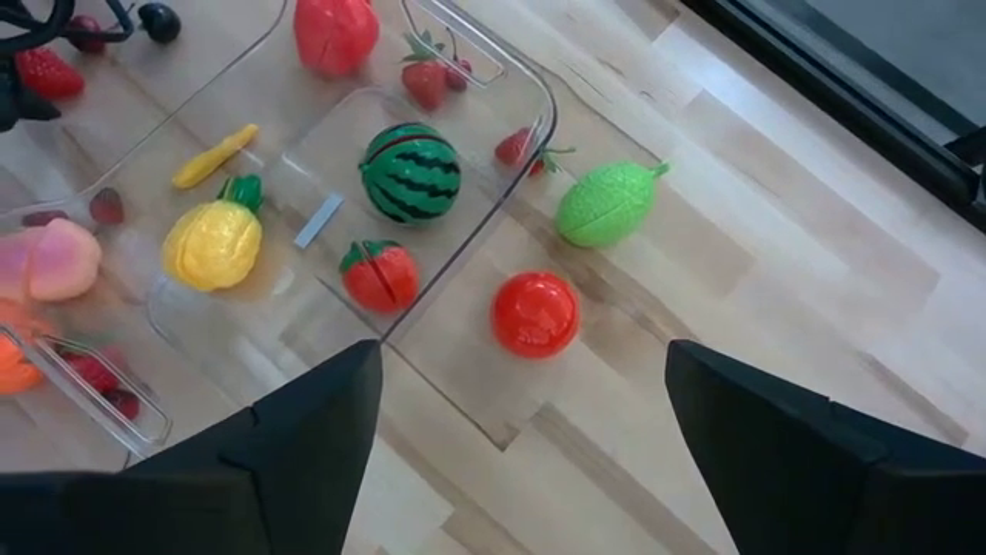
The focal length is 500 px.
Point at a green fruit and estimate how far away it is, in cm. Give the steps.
Pixel: (606, 204)
Opposite edges: (569, 242), (644, 166)
Size in pixels = sqrt((644 - 569)^2 + (242 - 166)^2) = 107 px
True size ≈ 6.8 cm
Depth = focal length * true size / size in pixels = 500 * 6.8 / 107 = 31.8 cm
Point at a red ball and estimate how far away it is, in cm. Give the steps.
Pixel: (536, 313)
Opposite edges: (490, 315), (580, 315)
Size in pixels = 580 - 490 = 90 px
True size ≈ 5.4 cm
Depth = focal length * true size / size in pixels = 500 * 5.4 / 90 = 30.0 cm
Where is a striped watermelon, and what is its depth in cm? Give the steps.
Pixel: (410, 171)
Opposite edges: (362, 184), (458, 162)
Size in pixels = sqrt((458 - 362)^2 + (184 - 162)^2) = 98 px
True size ≈ 6.1 cm
Depth = focal length * true size / size in pixels = 500 * 6.1 / 98 = 31.1 cm
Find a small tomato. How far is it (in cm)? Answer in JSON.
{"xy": [379, 276], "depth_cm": 29.7}
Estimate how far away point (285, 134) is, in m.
0.357
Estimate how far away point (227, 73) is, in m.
0.365
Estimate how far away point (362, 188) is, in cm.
35.1
